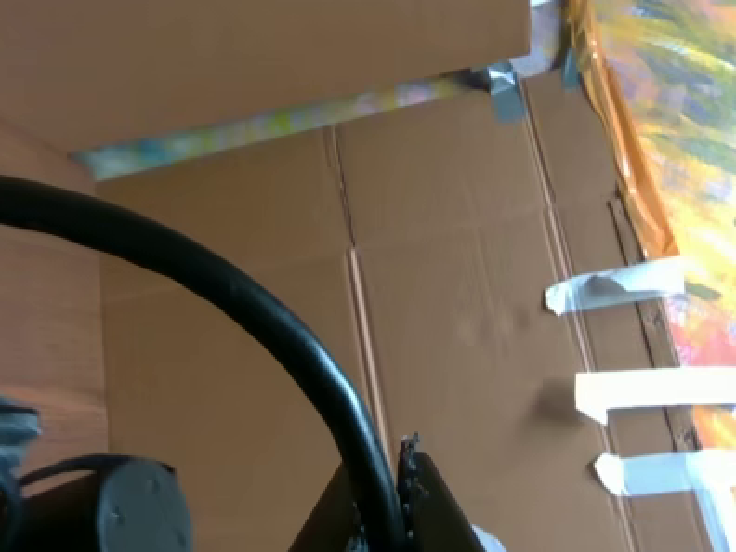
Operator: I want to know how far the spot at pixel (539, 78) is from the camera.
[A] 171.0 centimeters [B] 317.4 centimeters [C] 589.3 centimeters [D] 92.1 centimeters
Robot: D
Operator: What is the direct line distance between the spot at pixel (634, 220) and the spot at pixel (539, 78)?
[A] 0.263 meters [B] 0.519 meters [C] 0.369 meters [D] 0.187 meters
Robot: A
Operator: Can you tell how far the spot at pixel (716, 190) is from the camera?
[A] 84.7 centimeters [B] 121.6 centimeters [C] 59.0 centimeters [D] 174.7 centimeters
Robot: A
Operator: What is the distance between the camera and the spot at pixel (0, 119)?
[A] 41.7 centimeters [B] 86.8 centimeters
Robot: B
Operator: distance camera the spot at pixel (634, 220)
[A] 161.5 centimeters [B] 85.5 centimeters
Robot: B
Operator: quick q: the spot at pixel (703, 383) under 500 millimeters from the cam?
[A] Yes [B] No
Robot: B
